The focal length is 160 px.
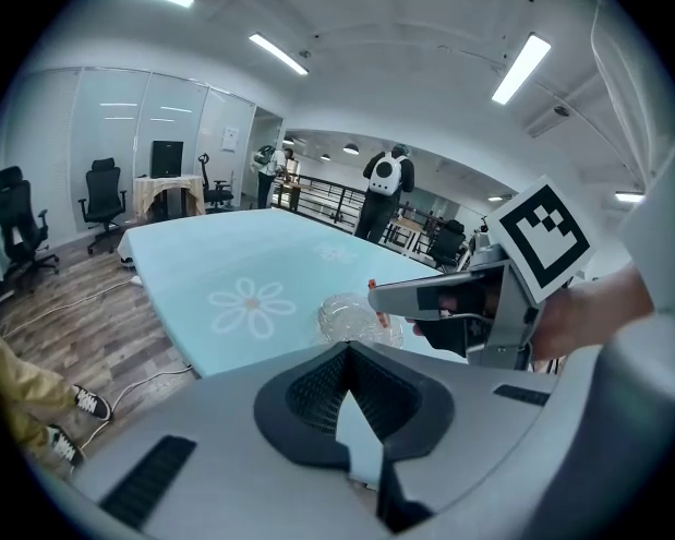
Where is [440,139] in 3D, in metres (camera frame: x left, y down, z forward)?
(-1.819, -2.333, 2.154)

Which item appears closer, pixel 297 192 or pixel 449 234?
pixel 449 234

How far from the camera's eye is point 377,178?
5.218 ft

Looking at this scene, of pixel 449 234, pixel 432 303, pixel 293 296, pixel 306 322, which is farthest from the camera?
pixel 449 234

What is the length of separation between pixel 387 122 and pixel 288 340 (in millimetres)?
3731

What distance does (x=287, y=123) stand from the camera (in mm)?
3156

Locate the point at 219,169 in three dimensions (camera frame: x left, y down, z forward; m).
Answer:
(2.268, -1.899, 2.472)

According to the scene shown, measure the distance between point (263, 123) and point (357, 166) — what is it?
261.2 cm

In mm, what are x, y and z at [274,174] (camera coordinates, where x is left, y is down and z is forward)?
(1235, -1851, 2808)

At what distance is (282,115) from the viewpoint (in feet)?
9.59

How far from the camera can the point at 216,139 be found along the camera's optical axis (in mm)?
2096

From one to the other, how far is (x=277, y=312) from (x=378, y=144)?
4655 mm

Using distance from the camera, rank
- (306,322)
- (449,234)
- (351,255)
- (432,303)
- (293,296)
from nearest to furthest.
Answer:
(432,303) → (306,322) → (293,296) → (351,255) → (449,234)

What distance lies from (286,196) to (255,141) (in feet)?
5.15

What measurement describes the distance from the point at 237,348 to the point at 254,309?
0.271 ft

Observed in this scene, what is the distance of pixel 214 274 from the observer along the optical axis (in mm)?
315

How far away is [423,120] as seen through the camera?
2105mm

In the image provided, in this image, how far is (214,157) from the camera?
2.26 meters

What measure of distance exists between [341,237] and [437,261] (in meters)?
2.51

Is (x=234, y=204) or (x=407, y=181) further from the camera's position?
(x=234, y=204)

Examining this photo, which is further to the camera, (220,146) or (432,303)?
(220,146)

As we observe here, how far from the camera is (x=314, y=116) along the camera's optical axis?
2839 millimetres

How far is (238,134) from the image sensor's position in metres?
2.42
